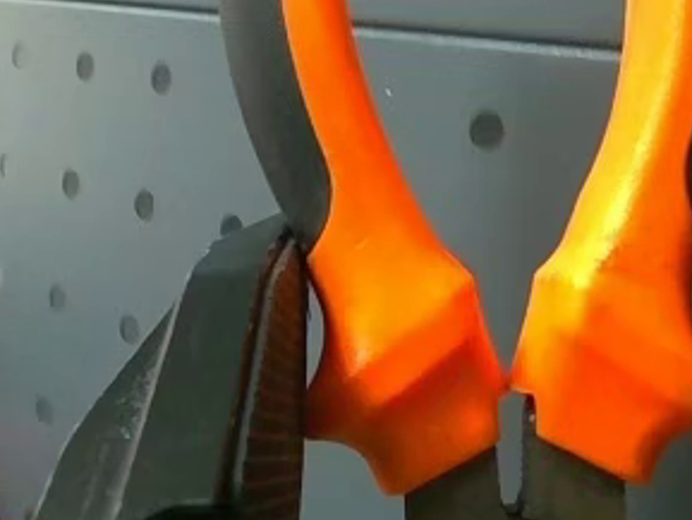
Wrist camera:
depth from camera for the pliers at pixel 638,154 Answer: 87 millimetres
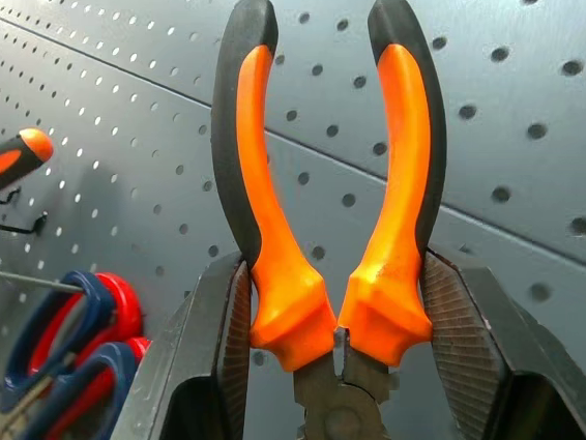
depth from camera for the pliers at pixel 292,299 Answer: 85 millimetres
